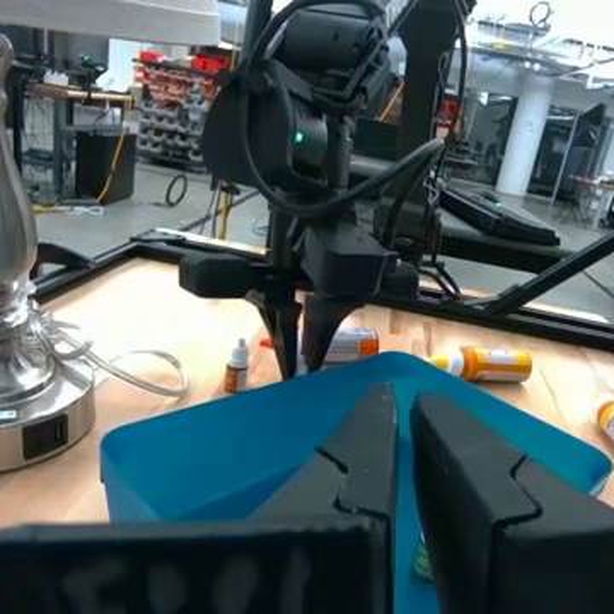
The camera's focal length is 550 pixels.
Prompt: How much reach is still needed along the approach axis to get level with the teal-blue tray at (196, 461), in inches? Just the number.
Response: 7.0

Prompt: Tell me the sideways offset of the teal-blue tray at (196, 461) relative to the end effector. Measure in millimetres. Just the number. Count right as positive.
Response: -106

